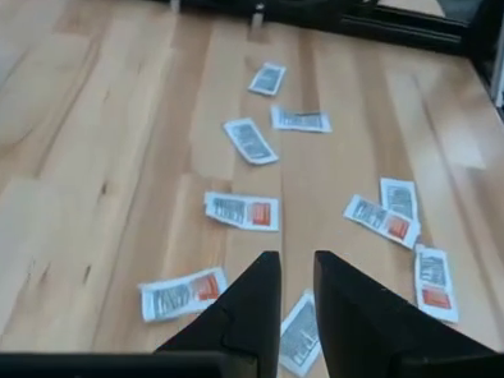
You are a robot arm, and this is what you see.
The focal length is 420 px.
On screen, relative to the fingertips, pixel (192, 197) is higher.
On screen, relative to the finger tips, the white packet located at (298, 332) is lower.
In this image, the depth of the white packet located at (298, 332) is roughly 11.1 inches.
